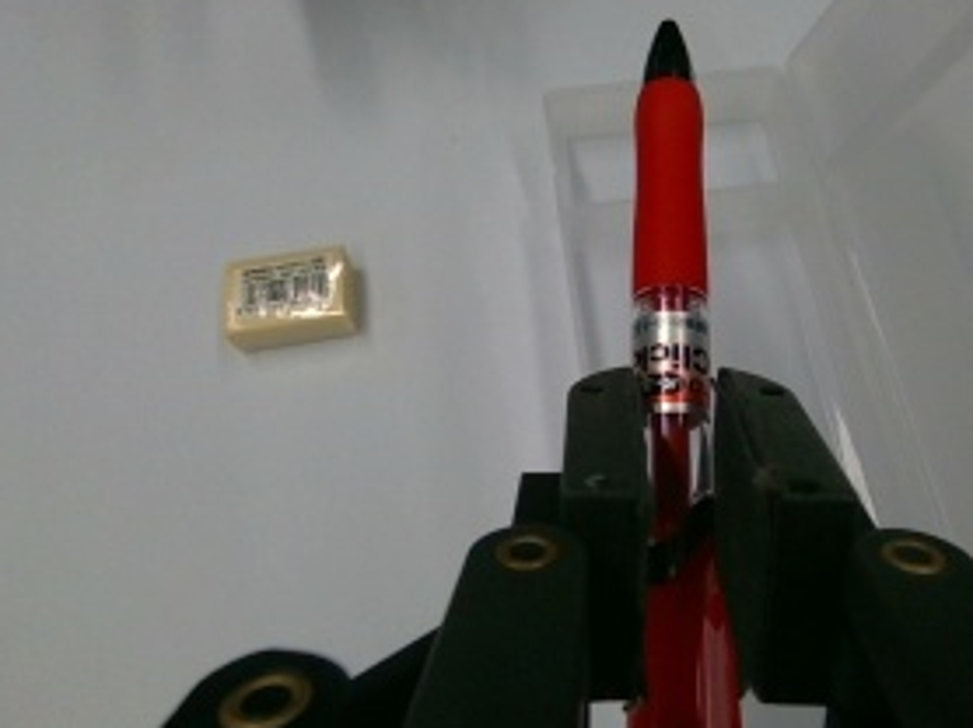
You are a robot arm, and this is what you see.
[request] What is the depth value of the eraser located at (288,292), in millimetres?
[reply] approximately 203 mm
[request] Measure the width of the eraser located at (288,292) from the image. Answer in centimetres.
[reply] approximately 2.4 cm
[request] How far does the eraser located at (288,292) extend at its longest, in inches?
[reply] approximately 1.3 in
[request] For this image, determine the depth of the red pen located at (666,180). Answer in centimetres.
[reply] approximately 9.7 cm
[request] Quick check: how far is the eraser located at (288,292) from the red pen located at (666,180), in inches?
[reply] approximately 5.5 in
